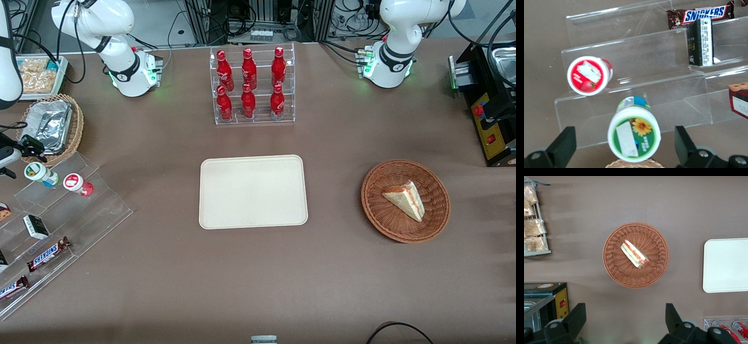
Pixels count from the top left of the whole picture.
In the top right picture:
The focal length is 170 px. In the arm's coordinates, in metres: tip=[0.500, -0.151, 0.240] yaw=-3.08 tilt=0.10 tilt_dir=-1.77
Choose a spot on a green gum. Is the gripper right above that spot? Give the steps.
Green gum: at (634, 131)
Where the gripper would land: (626, 122)
Error right in the picture: about 0.008 m
Error up in the picture: about -0.010 m
Picture right, in the arm's axes = (cos(yaw), sin(yaw)) = (cos(-3.08), sin(-3.08)) = (-0.998, -0.062)
Picture up, in the arm's axes = (-sin(yaw), cos(yaw)) = (0.062, -0.998)
Move = error right * picture right + error up * picture up = 0.008 * (-0.998, -0.062) + (-0.010) * (0.062, -0.998) = (-0.009, 0.009) m
Target = tip + move = (0.500, -0.151) + (-0.009, 0.009) = (0.491, -0.142) m
Length of the move = sqrt((-0.009)^2 + 0.009^2) = 0.013 m
Lined up (within 0.02 m)? 0.013 < 0.02, so yes
